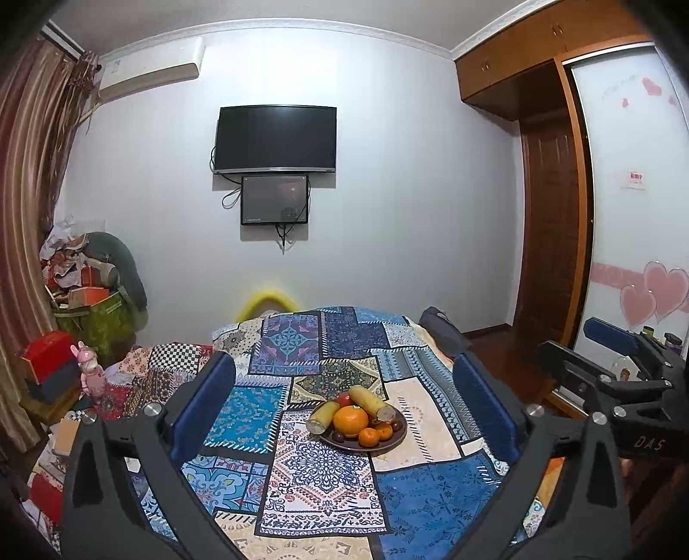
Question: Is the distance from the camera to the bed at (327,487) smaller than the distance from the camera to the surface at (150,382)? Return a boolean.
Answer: True

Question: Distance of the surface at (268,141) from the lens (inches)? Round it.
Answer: Around 53 in.

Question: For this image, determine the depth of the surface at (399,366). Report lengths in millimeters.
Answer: Around 698 mm.

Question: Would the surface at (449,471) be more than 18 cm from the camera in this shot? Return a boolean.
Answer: True

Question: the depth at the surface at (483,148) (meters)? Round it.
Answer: Around 1.77 m.

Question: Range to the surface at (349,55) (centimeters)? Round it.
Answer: Around 137 cm.

